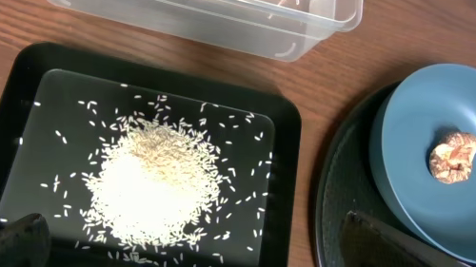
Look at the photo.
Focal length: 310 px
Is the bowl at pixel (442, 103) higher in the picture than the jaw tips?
Yes.
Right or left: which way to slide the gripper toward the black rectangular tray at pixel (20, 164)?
The black rectangular tray at pixel (20, 164)? left.
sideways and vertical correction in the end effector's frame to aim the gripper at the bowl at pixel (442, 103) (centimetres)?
To line the gripper up with the bowl at pixel (442, 103) in its own frame, it should move 29 cm to the right and 7 cm down.
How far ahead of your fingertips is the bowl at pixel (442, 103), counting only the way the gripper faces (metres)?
Still 0.26 m.
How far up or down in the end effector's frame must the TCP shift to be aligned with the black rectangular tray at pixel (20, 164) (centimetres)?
The up/down move of the end effector in its own frame that lines it up with the black rectangular tray at pixel (20, 164) is 9 cm down.
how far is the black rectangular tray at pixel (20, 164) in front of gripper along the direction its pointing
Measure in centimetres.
The black rectangular tray at pixel (20, 164) is 17 cm ahead.
